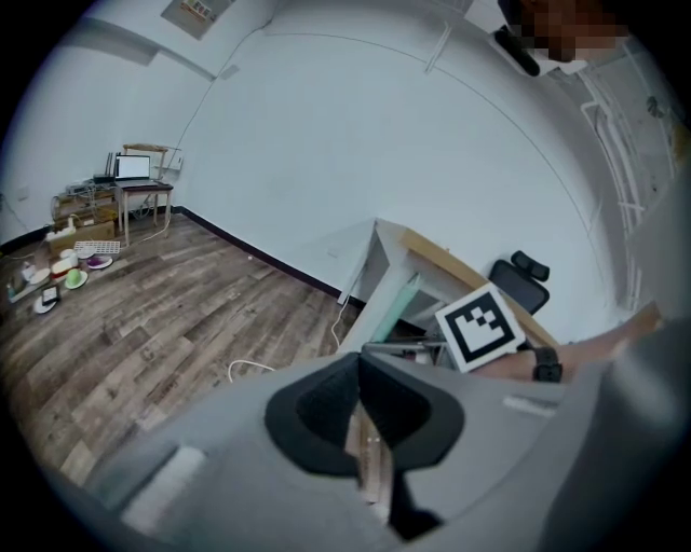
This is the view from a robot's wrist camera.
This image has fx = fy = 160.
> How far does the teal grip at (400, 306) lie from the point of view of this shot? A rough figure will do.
Around 0.26 m.
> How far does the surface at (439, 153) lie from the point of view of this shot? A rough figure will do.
Around 0.93 m.
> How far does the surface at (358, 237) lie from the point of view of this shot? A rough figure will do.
Around 1.19 m.
